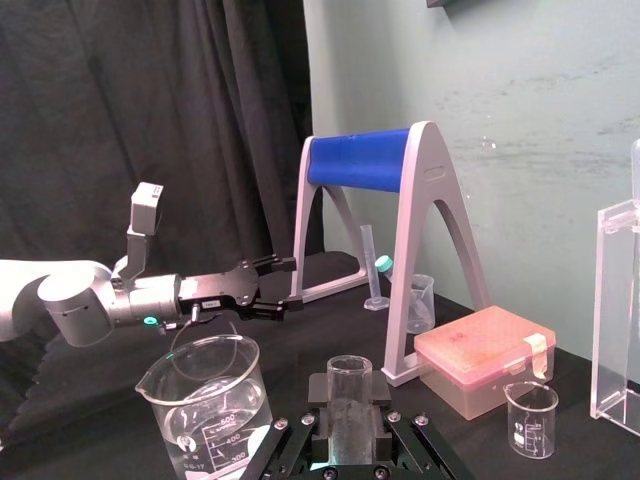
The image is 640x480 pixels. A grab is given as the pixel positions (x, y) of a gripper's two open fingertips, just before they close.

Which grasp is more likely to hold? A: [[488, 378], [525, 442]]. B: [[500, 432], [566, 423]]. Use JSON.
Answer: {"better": "B", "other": "blocked"}

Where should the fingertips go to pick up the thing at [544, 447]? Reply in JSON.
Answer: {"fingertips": [[498, 437], [564, 412]]}

